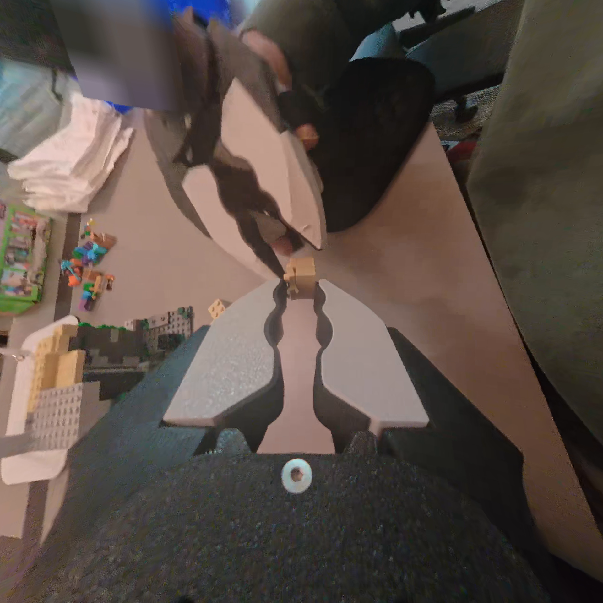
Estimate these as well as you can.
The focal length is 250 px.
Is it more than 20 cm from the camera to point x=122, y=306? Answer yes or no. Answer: Yes.
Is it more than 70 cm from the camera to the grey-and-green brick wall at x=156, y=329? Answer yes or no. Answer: No.
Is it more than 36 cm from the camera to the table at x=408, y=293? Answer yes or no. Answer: No.
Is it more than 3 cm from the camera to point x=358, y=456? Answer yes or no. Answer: Yes.
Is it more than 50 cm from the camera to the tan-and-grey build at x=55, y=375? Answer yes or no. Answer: No.
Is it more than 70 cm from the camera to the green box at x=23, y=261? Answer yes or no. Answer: No.
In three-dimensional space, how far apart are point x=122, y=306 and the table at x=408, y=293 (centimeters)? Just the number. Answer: 37.8
